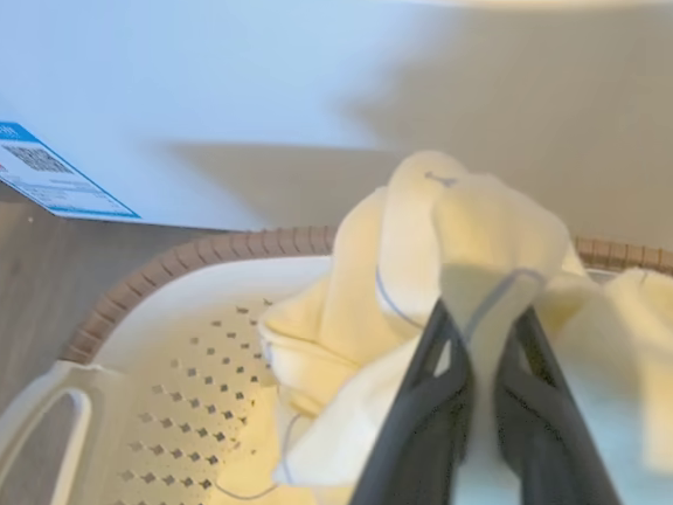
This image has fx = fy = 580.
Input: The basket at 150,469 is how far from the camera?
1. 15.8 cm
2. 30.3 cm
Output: 2
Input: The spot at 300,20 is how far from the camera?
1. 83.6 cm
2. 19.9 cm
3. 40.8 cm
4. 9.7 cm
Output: 2
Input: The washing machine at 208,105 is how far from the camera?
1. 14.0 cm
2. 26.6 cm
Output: 2
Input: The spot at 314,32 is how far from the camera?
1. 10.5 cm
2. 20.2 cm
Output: 2
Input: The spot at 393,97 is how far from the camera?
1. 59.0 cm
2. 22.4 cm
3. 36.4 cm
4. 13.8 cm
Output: 2
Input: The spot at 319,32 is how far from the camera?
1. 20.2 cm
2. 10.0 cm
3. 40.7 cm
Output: 1
